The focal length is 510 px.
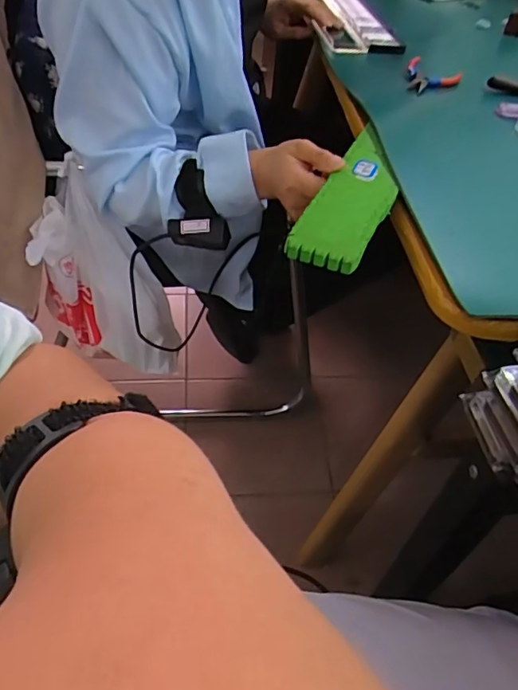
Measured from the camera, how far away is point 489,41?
899mm

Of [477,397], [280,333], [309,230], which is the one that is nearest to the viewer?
[477,397]

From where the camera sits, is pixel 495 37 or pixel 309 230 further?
pixel 495 37

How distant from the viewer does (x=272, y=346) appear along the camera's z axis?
1.396 metres

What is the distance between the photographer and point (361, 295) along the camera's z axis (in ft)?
3.877

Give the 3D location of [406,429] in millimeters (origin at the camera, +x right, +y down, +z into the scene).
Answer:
(192, 111, 672)

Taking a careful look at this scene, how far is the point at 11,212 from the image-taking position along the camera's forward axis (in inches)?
29.60

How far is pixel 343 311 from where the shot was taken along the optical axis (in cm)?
123.0

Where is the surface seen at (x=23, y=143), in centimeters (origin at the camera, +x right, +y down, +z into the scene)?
(-33.7, -28.9, 73.7)

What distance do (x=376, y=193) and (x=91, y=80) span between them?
35.3 centimetres

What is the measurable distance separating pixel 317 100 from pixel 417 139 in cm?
49.7

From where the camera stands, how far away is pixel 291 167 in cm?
52.8

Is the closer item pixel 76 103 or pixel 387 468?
pixel 76 103

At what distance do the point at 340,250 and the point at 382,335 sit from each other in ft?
2.773

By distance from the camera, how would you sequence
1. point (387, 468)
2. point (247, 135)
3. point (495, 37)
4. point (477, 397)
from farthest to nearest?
point (495, 37) → point (387, 468) → point (247, 135) → point (477, 397)

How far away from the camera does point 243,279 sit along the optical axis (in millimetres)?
911

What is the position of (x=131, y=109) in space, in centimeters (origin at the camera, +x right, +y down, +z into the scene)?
(-14.8, -27.3, 59.7)

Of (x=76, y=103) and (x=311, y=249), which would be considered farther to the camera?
(x=76, y=103)

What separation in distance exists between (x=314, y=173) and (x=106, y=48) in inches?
10.23

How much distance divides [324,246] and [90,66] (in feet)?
1.203

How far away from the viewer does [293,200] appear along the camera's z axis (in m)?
0.537

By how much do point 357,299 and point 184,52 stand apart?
703 mm

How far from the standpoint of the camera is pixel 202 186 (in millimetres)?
618
